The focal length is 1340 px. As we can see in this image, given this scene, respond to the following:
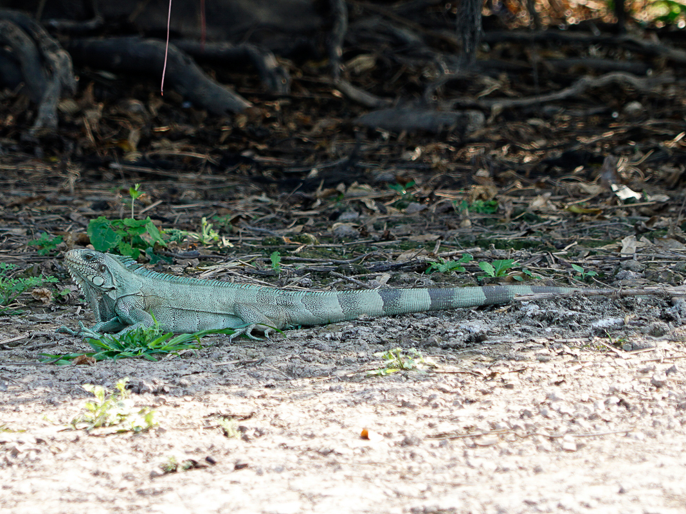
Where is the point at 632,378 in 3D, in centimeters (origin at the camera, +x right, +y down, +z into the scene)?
(117, 49, 544)

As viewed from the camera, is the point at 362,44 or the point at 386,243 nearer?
the point at 386,243

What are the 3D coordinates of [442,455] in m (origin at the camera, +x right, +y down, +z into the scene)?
(0.33, 0.65, 4.42)

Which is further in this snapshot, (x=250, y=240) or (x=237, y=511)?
(x=250, y=240)

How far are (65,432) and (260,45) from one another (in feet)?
56.7

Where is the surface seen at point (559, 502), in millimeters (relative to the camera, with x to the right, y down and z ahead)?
(612, 696, 3797)

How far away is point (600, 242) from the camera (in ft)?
31.9

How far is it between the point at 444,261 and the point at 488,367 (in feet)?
9.75

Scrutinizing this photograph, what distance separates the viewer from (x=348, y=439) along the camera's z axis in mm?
4629

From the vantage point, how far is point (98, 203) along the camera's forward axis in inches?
474

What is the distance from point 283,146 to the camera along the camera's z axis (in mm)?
16307

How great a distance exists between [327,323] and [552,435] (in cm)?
275

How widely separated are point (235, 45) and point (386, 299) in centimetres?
1348

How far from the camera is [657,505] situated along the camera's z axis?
374 centimetres

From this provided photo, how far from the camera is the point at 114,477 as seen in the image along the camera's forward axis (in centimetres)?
419

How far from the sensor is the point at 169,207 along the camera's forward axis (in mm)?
12018

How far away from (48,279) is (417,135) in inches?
369

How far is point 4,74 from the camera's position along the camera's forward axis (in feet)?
59.6

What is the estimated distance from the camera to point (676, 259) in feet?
28.6

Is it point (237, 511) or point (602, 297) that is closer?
point (237, 511)

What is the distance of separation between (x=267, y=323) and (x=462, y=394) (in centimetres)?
205

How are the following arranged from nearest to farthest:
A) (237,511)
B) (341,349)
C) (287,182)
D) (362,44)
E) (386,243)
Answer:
(237,511), (341,349), (386,243), (287,182), (362,44)

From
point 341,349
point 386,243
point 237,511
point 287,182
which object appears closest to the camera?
point 237,511
